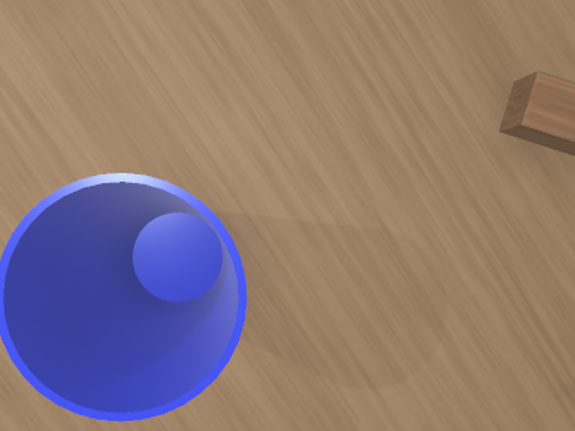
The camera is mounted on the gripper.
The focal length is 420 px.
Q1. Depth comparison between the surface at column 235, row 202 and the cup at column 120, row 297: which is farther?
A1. The surface at column 235, row 202

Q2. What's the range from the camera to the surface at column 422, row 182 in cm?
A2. 26.4 cm

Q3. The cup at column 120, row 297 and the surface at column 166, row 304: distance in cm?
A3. 3.2 cm

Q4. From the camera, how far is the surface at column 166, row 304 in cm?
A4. 24.2 cm

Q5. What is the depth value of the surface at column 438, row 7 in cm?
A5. 26.2 cm

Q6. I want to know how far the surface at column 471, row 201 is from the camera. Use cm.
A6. 26.8 cm

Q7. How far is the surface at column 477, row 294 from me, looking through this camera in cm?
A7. 27.0 cm

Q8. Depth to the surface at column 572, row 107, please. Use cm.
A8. 24.6 cm

